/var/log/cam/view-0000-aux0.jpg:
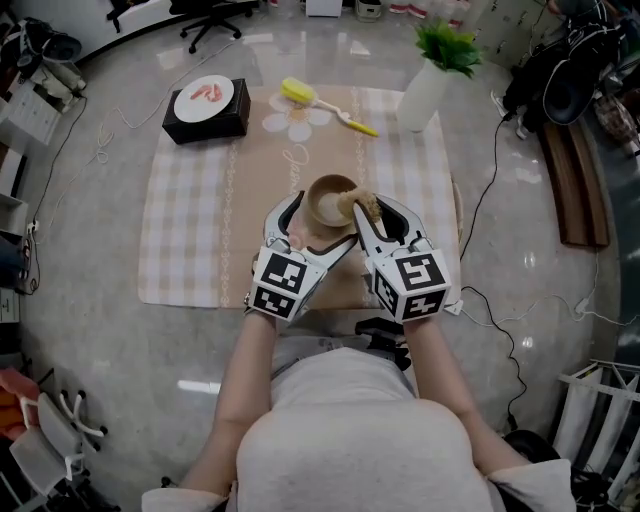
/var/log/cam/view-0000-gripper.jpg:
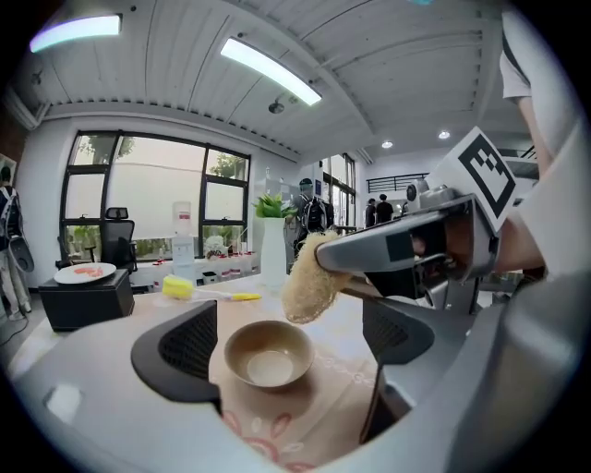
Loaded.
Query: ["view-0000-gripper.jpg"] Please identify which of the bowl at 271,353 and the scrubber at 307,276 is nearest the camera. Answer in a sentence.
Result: The scrubber is closer.
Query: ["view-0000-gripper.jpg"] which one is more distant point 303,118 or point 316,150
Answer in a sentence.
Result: That's point 316,150.
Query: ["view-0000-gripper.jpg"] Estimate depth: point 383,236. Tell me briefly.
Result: Somewhere near 9 cm.
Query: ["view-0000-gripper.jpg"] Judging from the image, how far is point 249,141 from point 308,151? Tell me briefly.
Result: Estimated: 151 cm.
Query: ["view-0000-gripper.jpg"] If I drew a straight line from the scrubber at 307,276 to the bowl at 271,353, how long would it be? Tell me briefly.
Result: Approximately 17 cm.
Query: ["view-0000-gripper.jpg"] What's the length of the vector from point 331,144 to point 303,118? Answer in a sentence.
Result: I'd say 97 cm.
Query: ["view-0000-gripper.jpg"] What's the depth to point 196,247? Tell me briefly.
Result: Looks like 228 cm.
